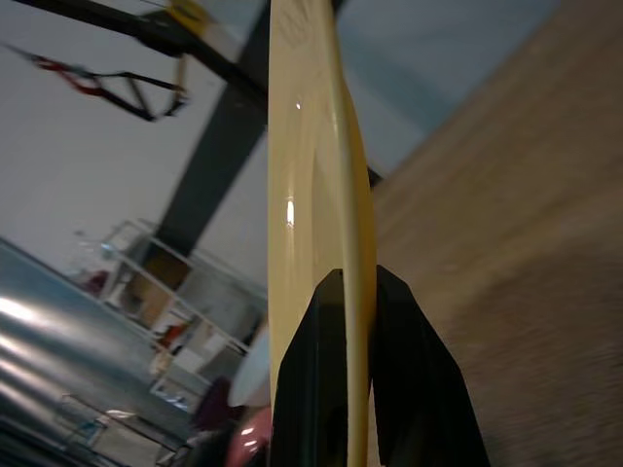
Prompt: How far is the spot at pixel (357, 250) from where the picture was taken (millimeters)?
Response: 69 mm

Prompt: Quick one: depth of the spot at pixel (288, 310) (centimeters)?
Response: 20.5 cm

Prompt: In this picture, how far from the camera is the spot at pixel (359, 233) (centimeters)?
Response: 6.9 cm

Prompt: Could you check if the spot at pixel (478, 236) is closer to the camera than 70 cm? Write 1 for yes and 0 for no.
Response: 1

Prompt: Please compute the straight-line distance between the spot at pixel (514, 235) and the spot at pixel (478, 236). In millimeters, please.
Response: 42 mm

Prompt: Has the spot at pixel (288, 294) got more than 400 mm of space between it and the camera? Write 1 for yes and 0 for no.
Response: 0

